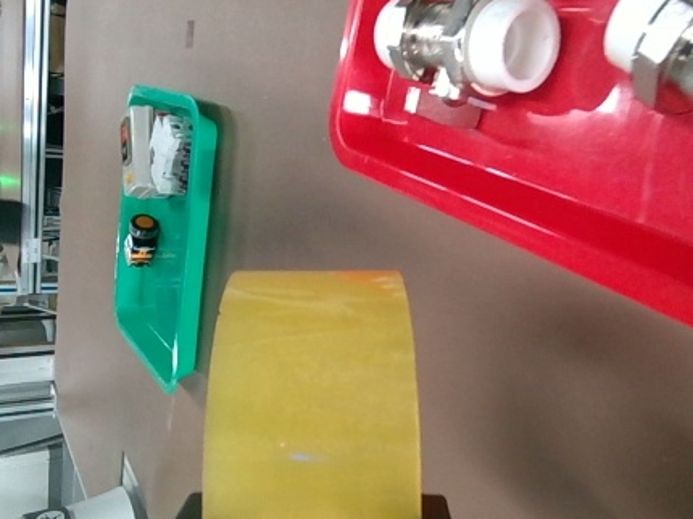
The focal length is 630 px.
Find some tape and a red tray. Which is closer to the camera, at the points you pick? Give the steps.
Tape: pixel (313, 485), depth ≈ 13.8 cm
Red tray: pixel (624, 194), depth ≈ 27.8 cm
Comparison: 13.8 < 27.8
Closer to the camera: tape
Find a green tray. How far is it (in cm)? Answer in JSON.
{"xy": [158, 295], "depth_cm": 81.4}
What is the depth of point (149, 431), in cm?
88.4
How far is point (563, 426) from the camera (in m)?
0.312
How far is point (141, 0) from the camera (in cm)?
85.4
